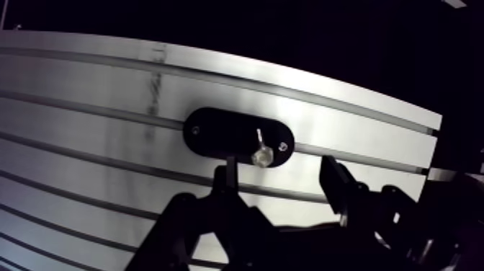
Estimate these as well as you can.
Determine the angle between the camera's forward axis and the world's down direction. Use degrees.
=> 11°
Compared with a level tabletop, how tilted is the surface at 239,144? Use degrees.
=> 8°
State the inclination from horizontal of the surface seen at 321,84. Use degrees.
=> 0°
